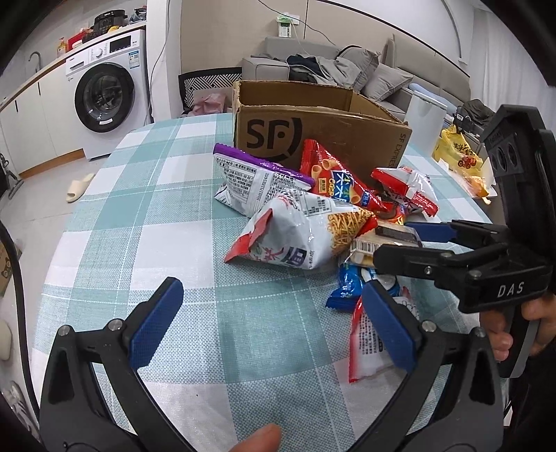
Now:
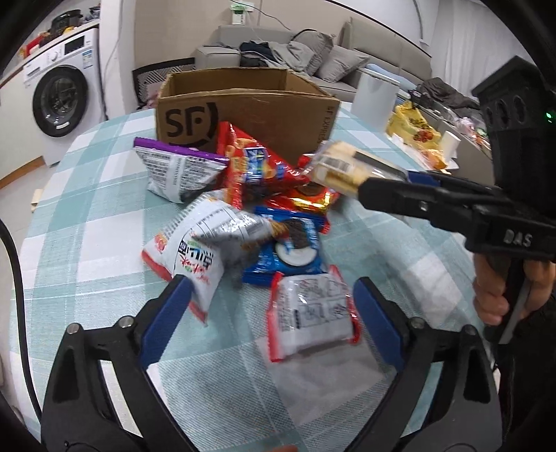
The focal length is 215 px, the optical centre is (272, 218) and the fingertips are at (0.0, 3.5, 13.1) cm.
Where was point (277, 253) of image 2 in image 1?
[363, 279]
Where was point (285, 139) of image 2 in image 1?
[360, 163]
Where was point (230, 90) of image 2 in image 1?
[314, 108]
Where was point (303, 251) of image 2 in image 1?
[384, 277]
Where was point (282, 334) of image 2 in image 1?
[363, 356]
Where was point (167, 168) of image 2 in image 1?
[252, 182]
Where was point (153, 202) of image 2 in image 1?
[223, 214]
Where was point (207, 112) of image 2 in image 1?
[291, 127]
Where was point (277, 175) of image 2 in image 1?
[362, 201]
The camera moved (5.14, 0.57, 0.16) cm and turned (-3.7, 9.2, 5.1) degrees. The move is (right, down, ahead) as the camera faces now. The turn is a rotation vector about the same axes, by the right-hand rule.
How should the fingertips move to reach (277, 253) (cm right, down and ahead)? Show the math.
Match in image 1: (363, 279)
Lens distortion: too large to triangulate
Depth by eye ≈ 18.1 cm
Right of the camera = (x − centre x) × depth / focal length = (277 − 272) × 18.1 / 215 = 0.4 cm
Down from the camera = (y − centre y) × depth / focal length = (253 − 218) × 18.1 / 215 = 2.9 cm
Offset = (right, down, depth) − fingertips = (0.4, 2.9, 18.1) − (0.0, 3.5, 13.1) = (0.4, -0.6, 5.0) cm
Between the fingers? no
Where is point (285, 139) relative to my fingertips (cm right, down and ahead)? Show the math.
Match in image 1: (360, 163)
Lens distortion: too large to triangulate
Depth by eye ≈ 28.7 cm
Right of the camera ≈ 1.8 cm
Down from the camera ≈ -11.1 cm
Offset = (right, down, depth) − fingertips = (1.8, -11.1, 28.7) − (0.0, 3.5, 13.1) = (1.8, -14.6, 15.6) cm
Between the fingers? no
